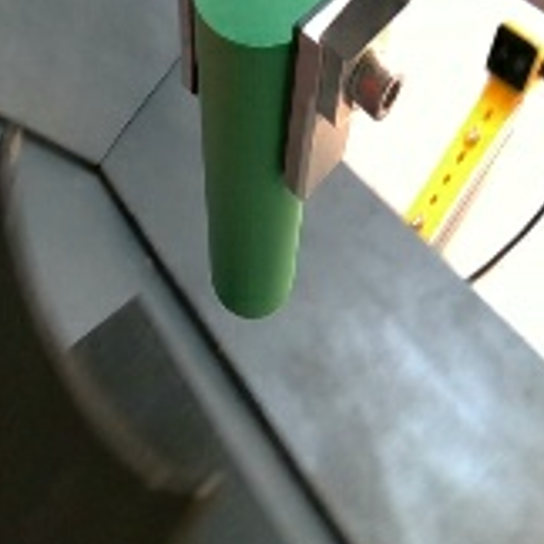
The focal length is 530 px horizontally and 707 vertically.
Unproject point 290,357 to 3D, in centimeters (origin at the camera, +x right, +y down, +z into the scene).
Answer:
(1.3, 4.6, 38.7)

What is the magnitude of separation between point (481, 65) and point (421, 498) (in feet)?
1.184

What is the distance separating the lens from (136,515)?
0.407 ft

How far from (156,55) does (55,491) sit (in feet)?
1.520

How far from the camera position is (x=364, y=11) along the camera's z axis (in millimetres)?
103

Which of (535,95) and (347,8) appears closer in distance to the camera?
(347,8)

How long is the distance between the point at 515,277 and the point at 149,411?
40.6 cm

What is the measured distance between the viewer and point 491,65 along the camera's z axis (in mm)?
500

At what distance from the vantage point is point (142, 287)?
0.385 metres

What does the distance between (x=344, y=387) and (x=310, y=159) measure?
0.896ft

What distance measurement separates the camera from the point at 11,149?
0.172 meters

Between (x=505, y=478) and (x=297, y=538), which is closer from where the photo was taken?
(x=297, y=538)

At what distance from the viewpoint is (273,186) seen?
0.138 metres

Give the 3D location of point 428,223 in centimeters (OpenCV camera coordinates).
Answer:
(15.1, -3.6, 52.4)

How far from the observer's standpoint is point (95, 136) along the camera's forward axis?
0.467m

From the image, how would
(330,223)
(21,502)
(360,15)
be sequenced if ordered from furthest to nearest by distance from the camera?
(330,223) > (21,502) > (360,15)

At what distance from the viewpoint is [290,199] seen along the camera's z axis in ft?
0.481

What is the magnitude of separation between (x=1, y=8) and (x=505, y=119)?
1.467 ft

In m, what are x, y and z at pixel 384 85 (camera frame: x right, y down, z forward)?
(0.022, -0.028, 0.104)

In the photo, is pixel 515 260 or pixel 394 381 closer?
pixel 394 381

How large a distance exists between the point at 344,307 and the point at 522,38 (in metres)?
0.246

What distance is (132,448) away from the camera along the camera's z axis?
0.131 metres

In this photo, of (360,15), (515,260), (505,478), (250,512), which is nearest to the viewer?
(360,15)
